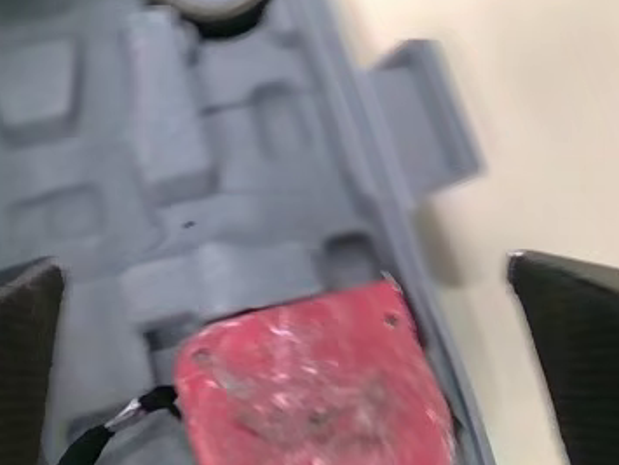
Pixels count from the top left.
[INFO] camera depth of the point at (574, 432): 88 millimetres
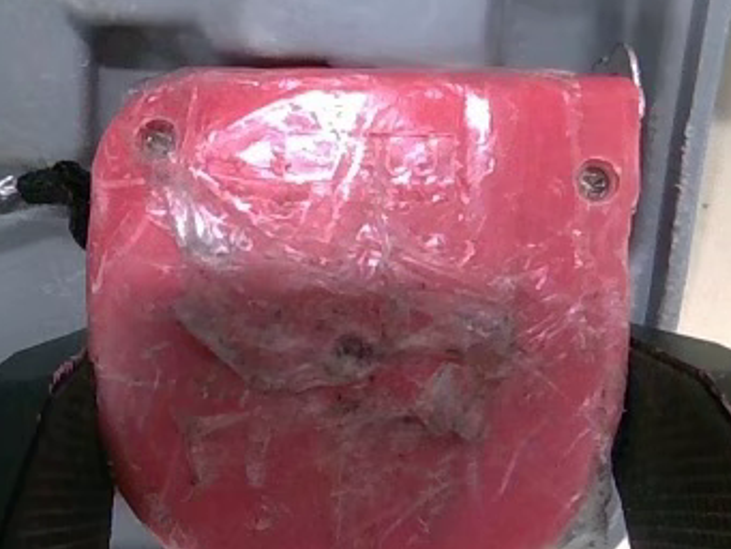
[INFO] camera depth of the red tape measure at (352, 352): 83 millimetres
